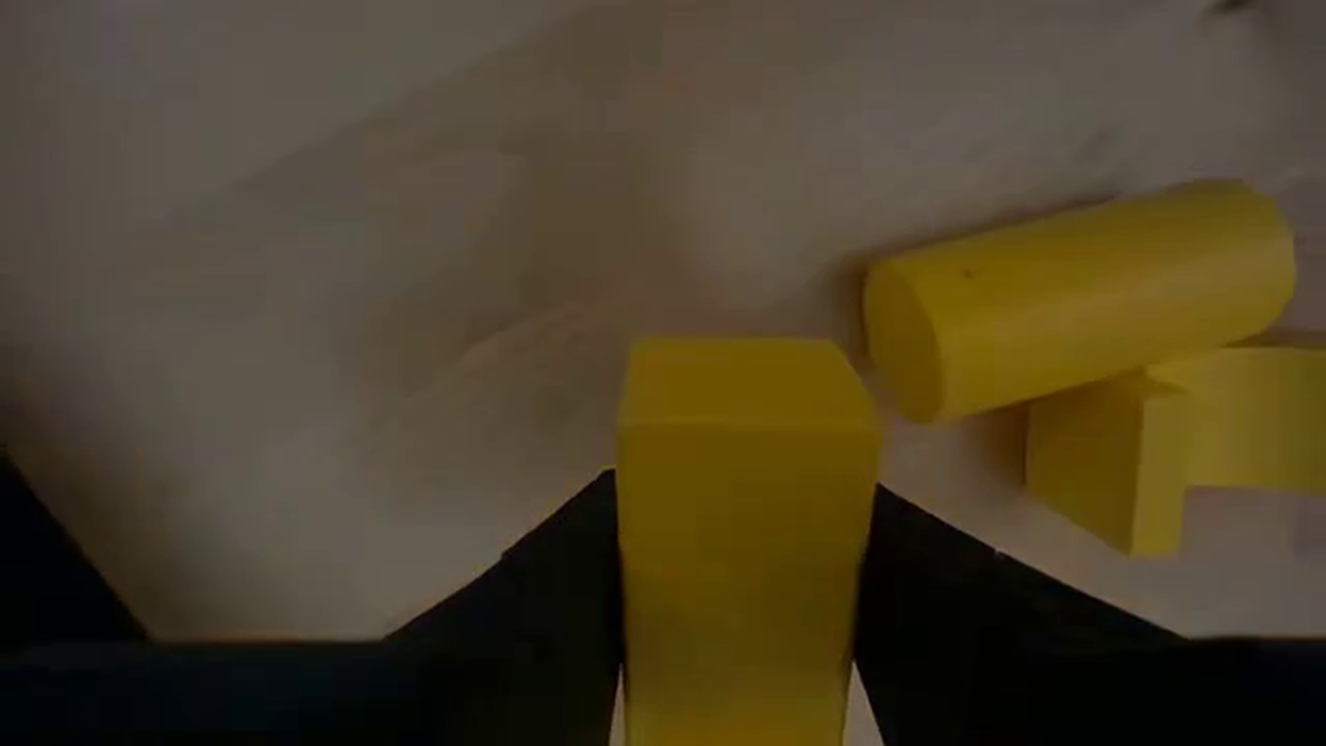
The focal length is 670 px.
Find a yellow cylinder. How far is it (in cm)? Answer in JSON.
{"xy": [1032, 307], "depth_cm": 10.1}
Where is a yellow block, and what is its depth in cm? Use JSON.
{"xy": [748, 436], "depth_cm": 7.6}
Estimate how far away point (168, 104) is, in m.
0.11
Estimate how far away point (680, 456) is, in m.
0.08
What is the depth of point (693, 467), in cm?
7.8
